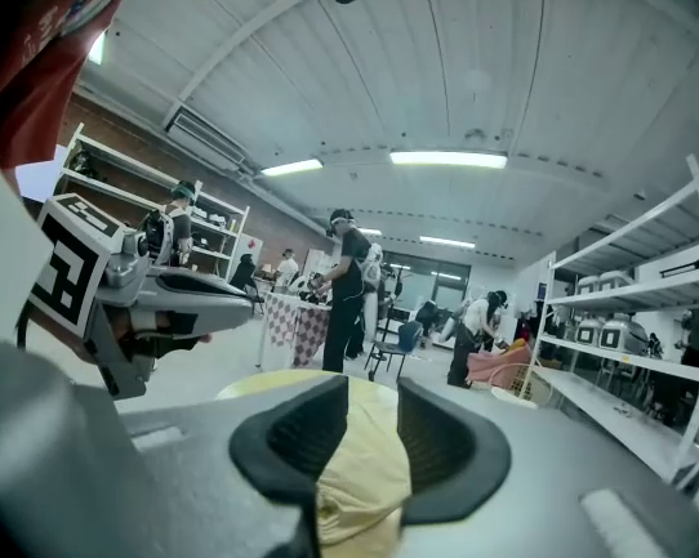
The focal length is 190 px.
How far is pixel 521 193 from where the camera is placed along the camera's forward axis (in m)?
1.941

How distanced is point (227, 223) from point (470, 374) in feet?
15.246

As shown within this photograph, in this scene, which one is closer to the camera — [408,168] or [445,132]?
[445,132]

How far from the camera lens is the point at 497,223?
289.5 cm

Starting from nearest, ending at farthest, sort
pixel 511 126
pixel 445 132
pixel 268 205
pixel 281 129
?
pixel 511 126, pixel 445 132, pixel 281 129, pixel 268 205

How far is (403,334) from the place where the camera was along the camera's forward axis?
8.303 ft

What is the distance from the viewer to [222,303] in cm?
14.4

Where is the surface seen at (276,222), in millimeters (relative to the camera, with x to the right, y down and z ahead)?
(-1833, -1406, 4676)

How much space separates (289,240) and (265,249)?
769 millimetres

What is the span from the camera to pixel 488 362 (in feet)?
6.319

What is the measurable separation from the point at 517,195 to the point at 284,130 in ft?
11.157

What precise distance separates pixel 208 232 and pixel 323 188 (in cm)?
234.8

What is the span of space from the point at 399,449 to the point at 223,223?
3.877 metres

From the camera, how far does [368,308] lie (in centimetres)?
157.9

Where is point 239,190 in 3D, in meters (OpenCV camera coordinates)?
(-2.373, -1.870, 3.713)

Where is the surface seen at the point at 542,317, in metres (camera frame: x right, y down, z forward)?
(2.202, 0.451, 1.580)

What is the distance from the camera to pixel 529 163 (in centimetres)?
139.6

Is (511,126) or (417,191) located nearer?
(511,126)

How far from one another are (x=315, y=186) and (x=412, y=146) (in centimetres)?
229.8

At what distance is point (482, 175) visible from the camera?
2002mm

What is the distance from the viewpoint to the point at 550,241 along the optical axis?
2568 millimetres

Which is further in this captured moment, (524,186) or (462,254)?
(462,254)

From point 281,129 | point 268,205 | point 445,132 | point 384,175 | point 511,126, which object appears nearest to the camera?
point 511,126
